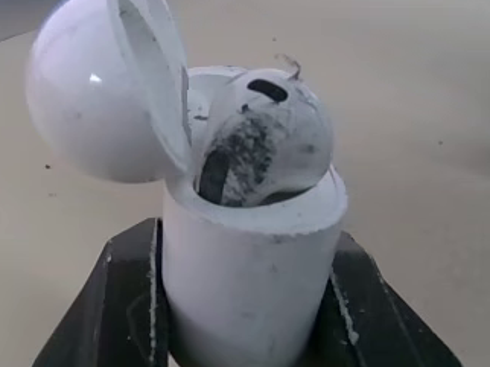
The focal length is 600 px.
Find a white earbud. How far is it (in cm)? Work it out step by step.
Position in the image: (268, 146)
Edge pixels: (264, 69), (264, 203)
Size in the image = 203 − 69 = 134 px
Real size ≈ 1.5 cm
Depth = focal length × real size / size in the image = 600 × 1.5 / 134 = 6.7 cm
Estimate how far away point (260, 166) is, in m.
0.062
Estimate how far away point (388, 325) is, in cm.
6.8
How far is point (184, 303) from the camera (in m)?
0.070
